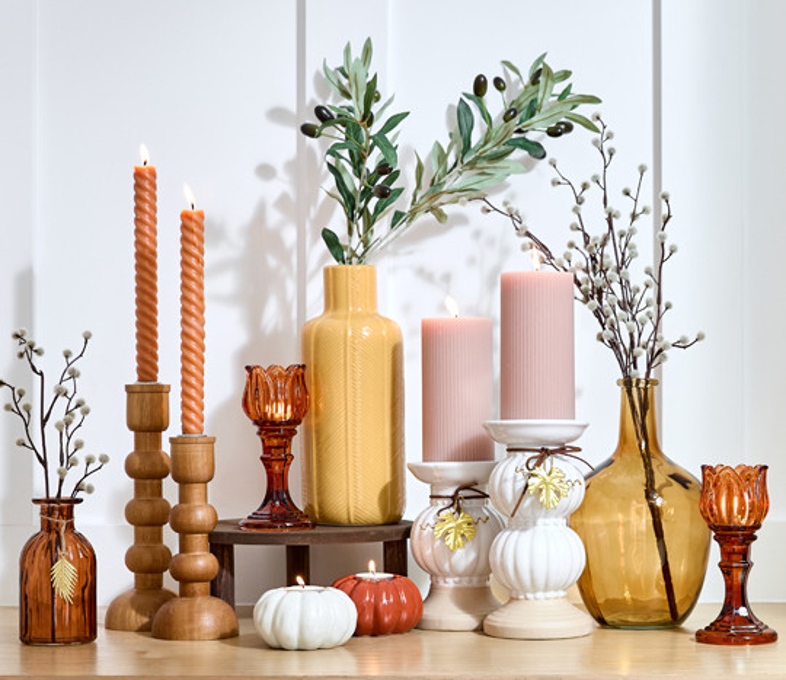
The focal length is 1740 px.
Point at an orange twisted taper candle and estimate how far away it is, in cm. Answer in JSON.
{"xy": [192, 321], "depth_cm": 193.0}
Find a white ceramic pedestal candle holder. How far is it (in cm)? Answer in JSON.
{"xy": [536, 532], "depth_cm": 187.3}
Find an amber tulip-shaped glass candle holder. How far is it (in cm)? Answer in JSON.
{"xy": [735, 539], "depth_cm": 183.9}
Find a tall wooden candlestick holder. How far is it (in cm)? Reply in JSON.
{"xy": [146, 508], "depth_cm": 196.2}
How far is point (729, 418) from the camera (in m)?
2.16
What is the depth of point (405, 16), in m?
2.20
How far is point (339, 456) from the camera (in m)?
2.00
